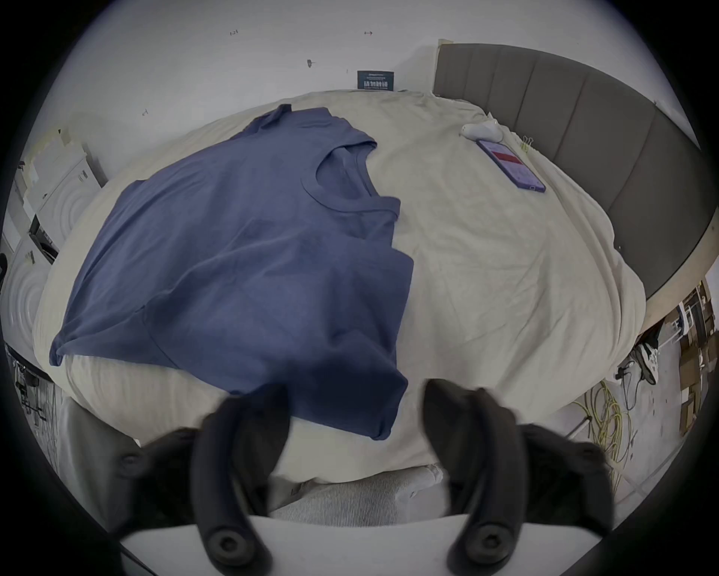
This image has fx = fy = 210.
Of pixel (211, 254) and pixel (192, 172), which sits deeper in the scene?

pixel (192, 172)

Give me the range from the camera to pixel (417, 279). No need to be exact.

approximately 17 centimetres

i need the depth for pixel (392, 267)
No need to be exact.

approximately 16 centimetres

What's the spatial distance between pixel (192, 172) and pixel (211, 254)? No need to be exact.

approximately 27 centimetres

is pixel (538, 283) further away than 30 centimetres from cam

no

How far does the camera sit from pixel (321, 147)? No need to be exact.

approximately 28 centimetres

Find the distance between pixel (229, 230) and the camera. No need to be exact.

approximately 20 centimetres

